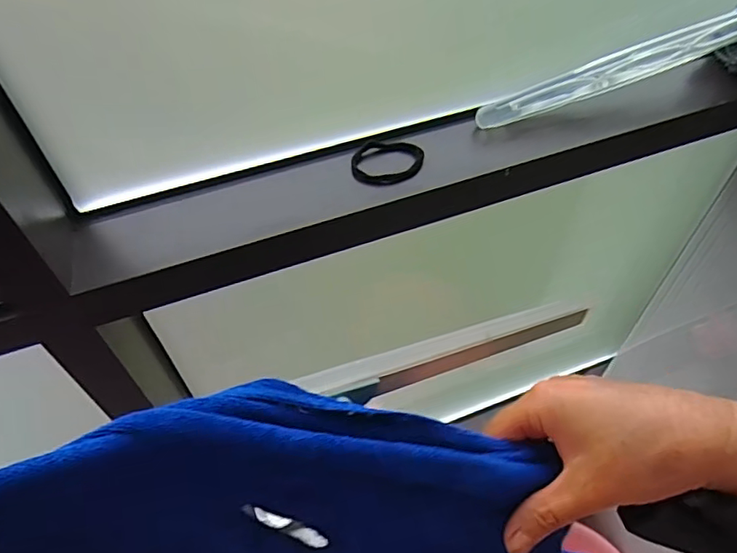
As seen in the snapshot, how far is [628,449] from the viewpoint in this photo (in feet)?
0.83

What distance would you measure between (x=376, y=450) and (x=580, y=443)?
0.10 metres

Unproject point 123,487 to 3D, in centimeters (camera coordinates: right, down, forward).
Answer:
(-9.9, 8.5, 21.4)

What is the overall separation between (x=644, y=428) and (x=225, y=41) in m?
1.01

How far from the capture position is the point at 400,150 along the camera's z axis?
18.64 inches

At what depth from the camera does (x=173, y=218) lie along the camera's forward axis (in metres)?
0.44

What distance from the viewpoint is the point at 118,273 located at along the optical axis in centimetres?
41.2

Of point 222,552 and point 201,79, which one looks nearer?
point 222,552

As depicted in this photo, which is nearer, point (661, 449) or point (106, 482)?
point (106, 482)

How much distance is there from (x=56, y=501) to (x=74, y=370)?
0.896ft

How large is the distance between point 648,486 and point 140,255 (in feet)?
1.23

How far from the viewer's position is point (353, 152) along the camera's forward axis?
46.6 centimetres

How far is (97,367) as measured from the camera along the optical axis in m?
0.45

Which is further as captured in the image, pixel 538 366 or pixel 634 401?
pixel 538 366

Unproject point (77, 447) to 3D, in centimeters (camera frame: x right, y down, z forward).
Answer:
(-10.9, 6.4, 19.8)

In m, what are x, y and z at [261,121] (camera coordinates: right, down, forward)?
(-0.218, -0.316, 1.085)

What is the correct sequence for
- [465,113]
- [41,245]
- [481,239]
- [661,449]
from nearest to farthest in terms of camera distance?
[661,449] → [41,245] → [465,113] → [481,239]

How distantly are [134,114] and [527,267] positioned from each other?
2.645 feet

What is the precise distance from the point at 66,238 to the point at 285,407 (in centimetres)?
27.9

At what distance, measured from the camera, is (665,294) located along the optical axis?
2.373 feet

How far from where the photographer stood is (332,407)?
244mm

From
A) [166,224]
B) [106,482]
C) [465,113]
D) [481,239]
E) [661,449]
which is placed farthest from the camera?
[481,239]

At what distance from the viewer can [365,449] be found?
0.24 meters
